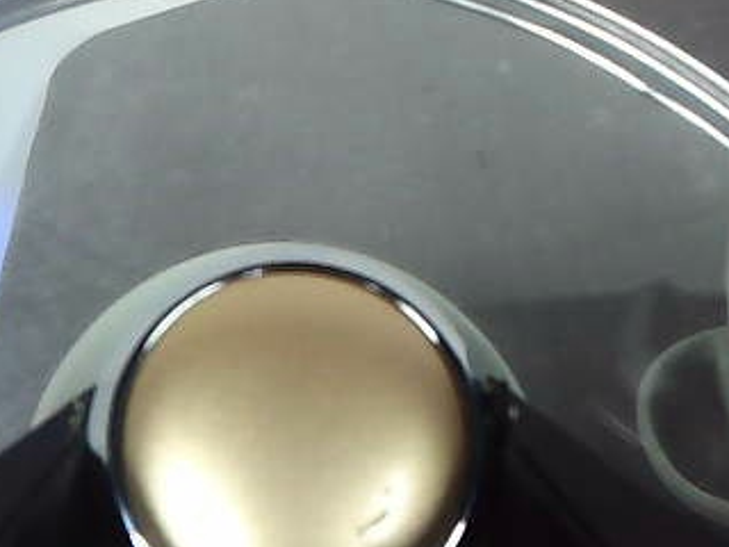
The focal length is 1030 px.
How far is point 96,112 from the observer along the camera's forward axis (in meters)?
0.82

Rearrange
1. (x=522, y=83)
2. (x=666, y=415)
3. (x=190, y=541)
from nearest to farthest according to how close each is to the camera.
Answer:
(x=190, y=541), (x=666, y=415), (x=522, y=83)

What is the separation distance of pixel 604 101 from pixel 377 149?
0.15 m

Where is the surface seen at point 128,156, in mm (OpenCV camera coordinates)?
(-178, -89, 768)

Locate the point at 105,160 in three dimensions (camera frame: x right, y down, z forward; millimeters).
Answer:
(-197, -86, 775)

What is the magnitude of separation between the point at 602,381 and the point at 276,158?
0.29m

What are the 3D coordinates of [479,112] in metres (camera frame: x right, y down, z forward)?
(0.074, -0.104, 0.668)

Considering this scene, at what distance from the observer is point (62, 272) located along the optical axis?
2.335 ft

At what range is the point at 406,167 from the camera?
25.97 inches

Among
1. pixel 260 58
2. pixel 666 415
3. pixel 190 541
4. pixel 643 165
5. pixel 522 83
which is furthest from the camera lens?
pixel 260 58

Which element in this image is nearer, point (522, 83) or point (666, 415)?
point (666, 415)

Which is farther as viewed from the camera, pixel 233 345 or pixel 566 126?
pixel 566 126

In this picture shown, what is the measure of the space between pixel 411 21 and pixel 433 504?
67.8 centimetres

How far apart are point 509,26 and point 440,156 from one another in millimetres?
480

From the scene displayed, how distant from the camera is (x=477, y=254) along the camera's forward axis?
1.964ft

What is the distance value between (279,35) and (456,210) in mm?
258

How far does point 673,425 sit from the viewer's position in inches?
14.45

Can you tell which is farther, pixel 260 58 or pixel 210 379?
pixel 260 58

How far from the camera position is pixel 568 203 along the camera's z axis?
1.959ft

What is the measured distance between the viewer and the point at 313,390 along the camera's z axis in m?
0.11

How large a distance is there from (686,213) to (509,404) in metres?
0.47

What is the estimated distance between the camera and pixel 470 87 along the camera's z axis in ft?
2.24

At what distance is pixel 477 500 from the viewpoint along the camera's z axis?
0.11 m
